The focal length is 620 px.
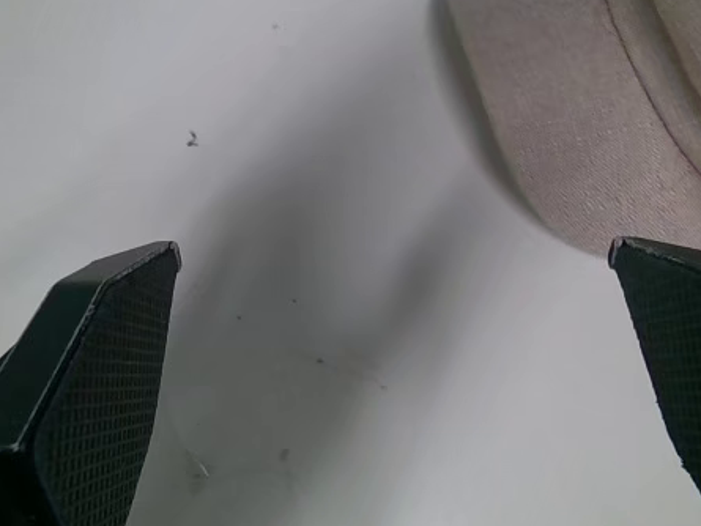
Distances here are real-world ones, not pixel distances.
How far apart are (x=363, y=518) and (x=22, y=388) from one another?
0.146 meters

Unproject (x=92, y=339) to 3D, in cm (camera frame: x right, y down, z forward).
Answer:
(-2.9, 0.8, 6.7)

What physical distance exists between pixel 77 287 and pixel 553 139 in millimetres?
159

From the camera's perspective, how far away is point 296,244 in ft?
0.673

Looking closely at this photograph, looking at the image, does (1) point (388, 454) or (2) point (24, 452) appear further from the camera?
(1) point (388, 454)

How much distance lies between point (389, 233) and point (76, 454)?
0.513 ft

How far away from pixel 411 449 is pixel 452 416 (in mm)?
16

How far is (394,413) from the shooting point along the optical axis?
0.646ft

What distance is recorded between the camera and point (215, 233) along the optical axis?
0.201 meters

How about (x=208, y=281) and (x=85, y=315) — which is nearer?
(x=85, y=315)

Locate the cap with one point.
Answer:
(643,63)

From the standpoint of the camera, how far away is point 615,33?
190 millimetres

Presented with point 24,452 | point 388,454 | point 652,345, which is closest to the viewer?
point 24,452

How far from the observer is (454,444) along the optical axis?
0.196 m

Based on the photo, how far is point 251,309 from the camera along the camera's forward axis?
19.7cm

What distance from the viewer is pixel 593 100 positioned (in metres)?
0.190

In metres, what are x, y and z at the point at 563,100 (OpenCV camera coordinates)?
(0.065, -0.050, 0.193)

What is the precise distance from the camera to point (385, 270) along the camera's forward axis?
0.683 ft
